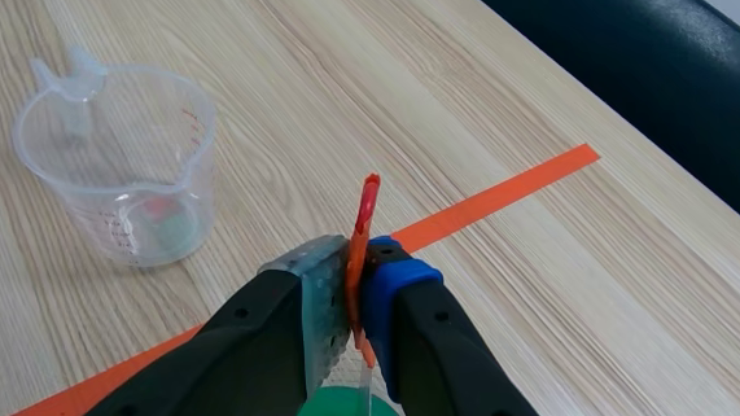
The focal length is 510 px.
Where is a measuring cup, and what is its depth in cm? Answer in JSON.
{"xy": [115, 136], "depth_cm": 31.1}
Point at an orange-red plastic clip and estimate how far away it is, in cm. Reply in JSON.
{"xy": [354, 266], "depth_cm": 12.2}
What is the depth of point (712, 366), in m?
0.325
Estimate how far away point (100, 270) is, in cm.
30.0
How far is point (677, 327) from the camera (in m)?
0.338
